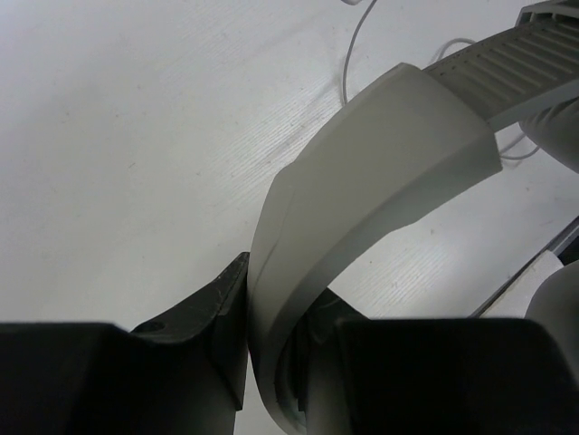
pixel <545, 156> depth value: 0.48 m
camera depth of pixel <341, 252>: 0.08 m
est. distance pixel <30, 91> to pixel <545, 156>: 0.67 m
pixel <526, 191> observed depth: 0.48 m
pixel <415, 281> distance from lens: 0.46 m
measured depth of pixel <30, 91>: 0.42 m
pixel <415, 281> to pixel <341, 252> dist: 0.41 m
